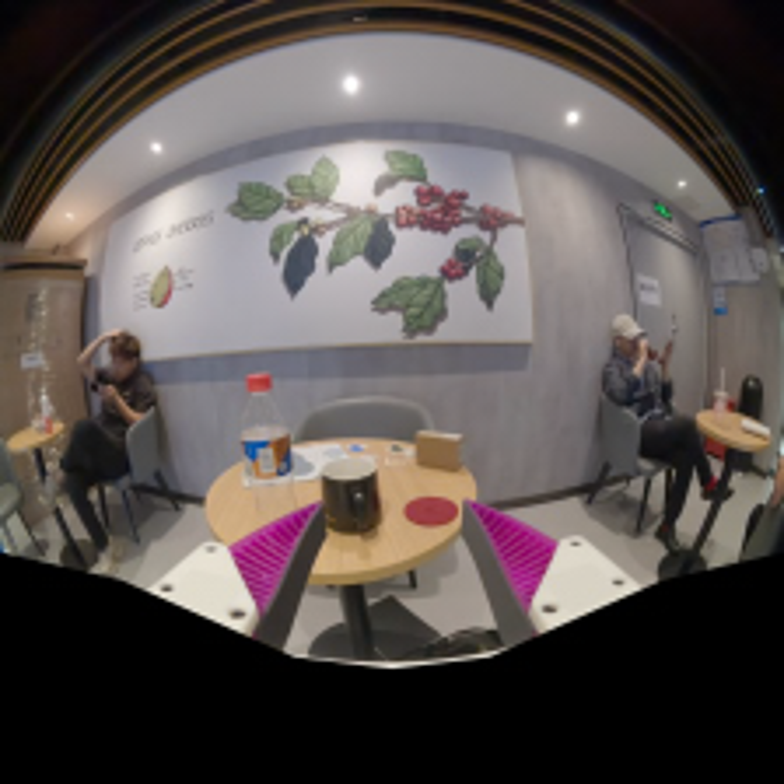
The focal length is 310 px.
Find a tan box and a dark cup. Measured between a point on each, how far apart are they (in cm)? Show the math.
Tan box: pixel (442, 449), depth ≈ 64.5 cm
Dark cup: pixel (351, 491), depth ≈ 41.8 cm
Difference across the image ≈ 16.7 cm
Depth difference = 64.5 − 41.8 = 22.7 cm
Straight-line distance = √(difference across the image² + depth difference²) = √(16.7² + 22.7²) = 28.2 cm
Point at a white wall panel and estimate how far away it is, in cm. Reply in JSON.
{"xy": [334, 239], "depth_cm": 142.9}
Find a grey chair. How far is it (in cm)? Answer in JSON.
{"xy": [362, 421], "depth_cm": 142.8}
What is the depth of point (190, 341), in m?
1.484
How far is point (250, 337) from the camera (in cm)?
149.6
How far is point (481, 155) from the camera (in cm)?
136.1
